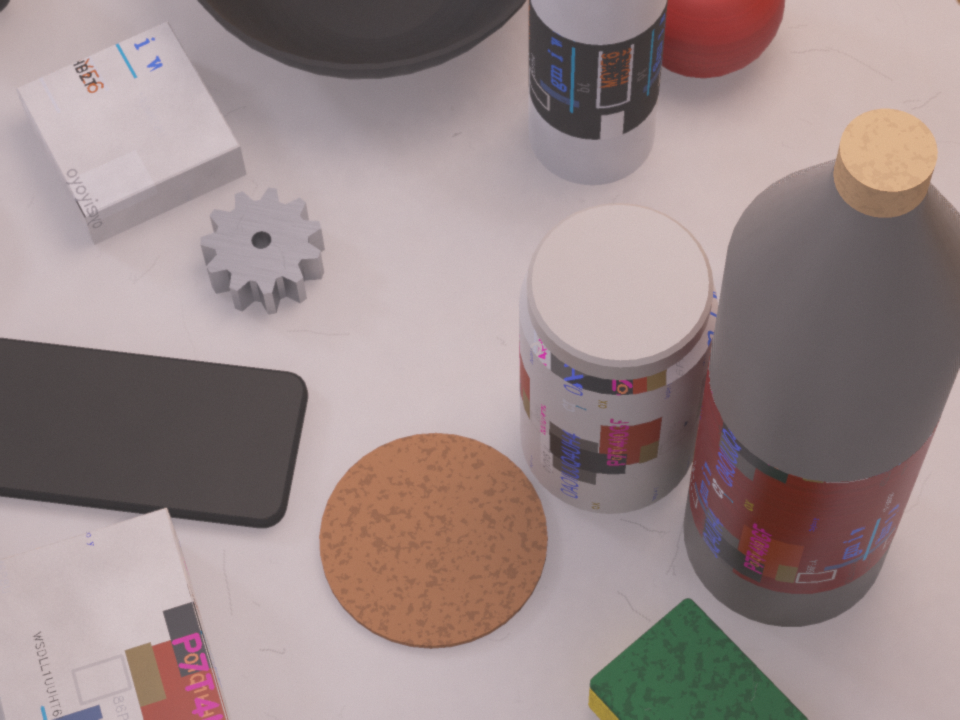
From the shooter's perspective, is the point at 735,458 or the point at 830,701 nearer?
the point at 735,458

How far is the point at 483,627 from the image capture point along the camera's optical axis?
0.941 metres

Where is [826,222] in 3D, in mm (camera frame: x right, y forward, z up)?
(110, 707, 44)

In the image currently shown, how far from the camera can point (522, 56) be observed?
3.527ft

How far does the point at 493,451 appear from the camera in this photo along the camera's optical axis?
978mm

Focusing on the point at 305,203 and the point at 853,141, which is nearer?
the point at 853,141

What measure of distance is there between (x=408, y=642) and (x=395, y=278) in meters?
0.178

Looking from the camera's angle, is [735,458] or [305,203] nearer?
[735,458]

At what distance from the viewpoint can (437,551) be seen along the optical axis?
957mm

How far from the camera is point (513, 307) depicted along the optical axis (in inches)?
39.92

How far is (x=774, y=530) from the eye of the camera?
85.4 cm

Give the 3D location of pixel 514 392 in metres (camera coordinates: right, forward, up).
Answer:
(0.015, 0.995, -0.015)

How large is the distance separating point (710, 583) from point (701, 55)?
24.9 cm

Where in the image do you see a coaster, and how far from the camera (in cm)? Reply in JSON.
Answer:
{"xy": [433, 540], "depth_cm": 95.9}

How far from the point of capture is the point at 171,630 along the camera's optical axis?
907 millimetres

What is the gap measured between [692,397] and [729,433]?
7.4 cm

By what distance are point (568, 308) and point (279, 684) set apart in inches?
8.44

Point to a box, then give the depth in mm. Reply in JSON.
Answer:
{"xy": [132, 132], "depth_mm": 1028}

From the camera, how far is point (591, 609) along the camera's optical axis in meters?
0.948
